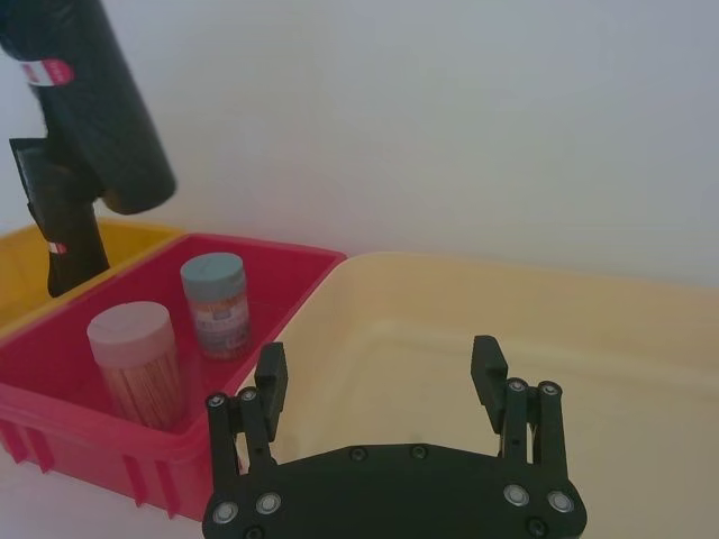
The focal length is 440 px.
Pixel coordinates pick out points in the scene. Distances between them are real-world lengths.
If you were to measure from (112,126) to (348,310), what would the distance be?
9.56 inches

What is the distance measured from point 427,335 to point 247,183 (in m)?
0.241

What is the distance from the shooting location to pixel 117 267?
0.388 metres

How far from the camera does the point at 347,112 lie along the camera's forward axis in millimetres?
395

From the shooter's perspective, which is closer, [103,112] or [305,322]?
[103,112]

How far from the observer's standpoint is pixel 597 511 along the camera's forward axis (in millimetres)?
263

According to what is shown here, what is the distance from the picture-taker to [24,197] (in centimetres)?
57.1

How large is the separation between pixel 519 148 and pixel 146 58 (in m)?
0.368

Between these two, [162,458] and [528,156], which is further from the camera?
[528,156]

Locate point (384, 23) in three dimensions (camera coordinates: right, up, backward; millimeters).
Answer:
(18, 195, -347)

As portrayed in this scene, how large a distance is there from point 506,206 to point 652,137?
0.115 m

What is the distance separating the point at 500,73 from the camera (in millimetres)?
331

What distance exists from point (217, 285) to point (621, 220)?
323mm

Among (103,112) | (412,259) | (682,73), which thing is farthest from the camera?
(412,259)

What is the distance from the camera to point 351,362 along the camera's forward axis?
1.258 ft

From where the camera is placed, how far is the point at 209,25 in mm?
401

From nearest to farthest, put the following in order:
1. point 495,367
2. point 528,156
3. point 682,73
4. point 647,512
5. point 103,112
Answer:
point 495,367 → point 103,112 → point 647,512 → point 682,73 → point 528,156

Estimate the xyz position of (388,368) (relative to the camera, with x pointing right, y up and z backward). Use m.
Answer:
(0.023, -0.085, -0.377)

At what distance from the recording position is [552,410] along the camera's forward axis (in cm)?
14.1

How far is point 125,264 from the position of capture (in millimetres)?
392

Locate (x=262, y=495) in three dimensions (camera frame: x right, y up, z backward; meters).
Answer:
(-0.024, -0.055, -0.106)

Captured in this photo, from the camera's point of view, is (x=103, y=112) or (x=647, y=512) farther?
(x=647, y=512)

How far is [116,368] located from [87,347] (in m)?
0.092
